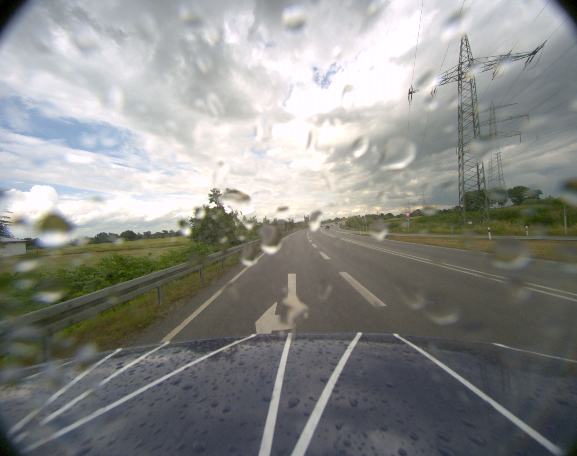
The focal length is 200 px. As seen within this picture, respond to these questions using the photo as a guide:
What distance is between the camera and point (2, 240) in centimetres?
4838

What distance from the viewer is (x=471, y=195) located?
31.7 meters

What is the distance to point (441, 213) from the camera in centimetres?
6733

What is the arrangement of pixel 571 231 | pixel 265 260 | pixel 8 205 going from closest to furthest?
pixel 265 260, pixel 571 231, pixel 8 205

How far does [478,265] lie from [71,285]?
48.3 ft

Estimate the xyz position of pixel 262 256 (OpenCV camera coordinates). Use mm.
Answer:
(-1595, 1709, 12294)

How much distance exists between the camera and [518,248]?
12.8 meters

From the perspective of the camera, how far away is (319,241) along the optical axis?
2328 cm

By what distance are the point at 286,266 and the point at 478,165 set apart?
1613 inches

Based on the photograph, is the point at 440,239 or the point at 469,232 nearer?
the point at 440,239

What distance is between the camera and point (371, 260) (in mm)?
9740

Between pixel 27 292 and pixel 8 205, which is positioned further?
pixel 8 205

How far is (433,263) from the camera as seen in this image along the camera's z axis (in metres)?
8.62

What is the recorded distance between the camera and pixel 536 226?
2521 centimetres

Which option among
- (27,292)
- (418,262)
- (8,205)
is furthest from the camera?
(8,205)

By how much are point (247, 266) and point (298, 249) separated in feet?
21.4

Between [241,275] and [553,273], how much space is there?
33.4 feet

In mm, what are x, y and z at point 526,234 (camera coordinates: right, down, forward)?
(24469, 642, 20881)

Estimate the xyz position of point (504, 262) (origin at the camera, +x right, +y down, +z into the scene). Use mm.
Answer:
(9014, 1435, 8477)

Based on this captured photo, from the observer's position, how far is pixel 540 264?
25.5 feet

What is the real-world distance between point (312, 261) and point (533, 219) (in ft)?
109

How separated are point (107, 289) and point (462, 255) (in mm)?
15097
